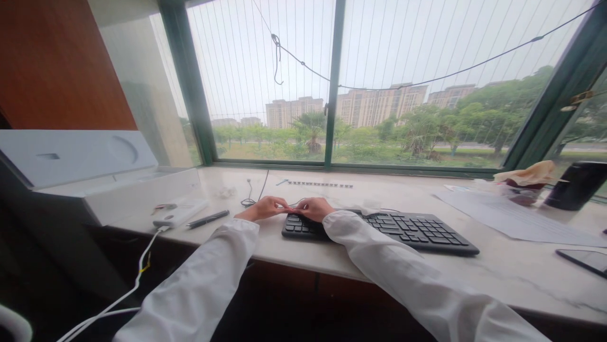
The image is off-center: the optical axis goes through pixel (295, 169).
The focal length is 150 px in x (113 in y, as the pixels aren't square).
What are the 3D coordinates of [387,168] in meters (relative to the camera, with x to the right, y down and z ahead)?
(0.560, -0.011, 0.895)

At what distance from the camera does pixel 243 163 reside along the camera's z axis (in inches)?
46.66

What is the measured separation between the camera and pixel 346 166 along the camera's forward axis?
92.3cm

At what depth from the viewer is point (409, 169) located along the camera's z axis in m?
0.883

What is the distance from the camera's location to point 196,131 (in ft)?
3.559

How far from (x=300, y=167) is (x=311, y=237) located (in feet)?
2.539

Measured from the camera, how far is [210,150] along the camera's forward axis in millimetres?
1164

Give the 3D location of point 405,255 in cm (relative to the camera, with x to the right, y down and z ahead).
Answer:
(18.3, 18.7, 24.4)

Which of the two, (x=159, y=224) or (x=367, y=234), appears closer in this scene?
(x=367, y=234)

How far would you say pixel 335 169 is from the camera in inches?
37.23

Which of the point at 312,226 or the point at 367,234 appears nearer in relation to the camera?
the point at 367,234

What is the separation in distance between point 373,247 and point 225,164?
1.233m

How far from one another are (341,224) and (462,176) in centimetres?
98.0

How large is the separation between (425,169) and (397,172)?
147 millimetres

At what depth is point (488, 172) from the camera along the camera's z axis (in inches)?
30.43

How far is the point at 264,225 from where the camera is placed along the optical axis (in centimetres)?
43.2

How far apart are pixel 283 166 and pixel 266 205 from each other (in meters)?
0.754

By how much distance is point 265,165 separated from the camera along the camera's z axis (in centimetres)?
117.1

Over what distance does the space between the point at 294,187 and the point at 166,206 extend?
19.73 inches

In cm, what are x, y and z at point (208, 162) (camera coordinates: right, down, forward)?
(-72.0, -9.0, 121.1)
